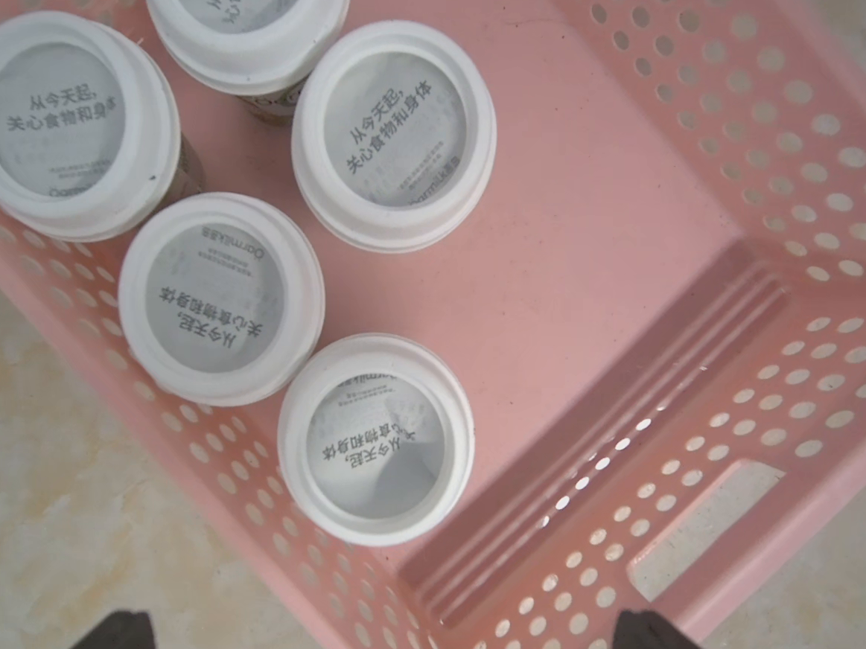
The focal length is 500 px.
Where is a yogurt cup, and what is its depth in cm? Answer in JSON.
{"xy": [377, 423], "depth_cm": 18.1}
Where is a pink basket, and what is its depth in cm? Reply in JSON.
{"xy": [720, 283], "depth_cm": 24.0}
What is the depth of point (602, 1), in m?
0.204
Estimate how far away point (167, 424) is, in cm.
17.6
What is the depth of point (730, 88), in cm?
18.6
